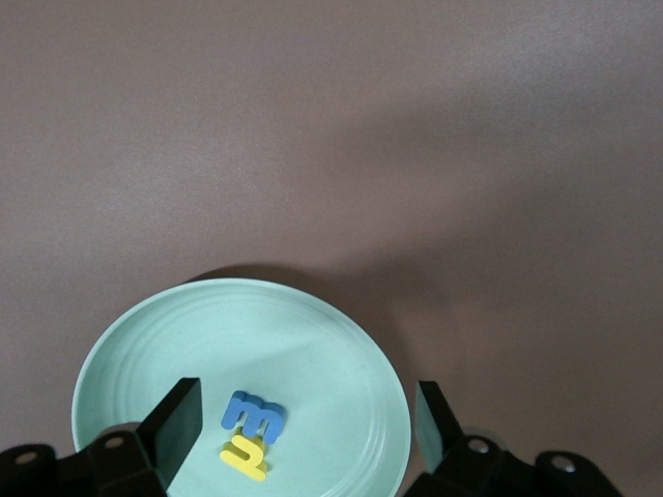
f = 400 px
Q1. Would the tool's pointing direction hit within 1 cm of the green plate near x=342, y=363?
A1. no

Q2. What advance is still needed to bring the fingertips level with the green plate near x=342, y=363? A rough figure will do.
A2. 8 cm

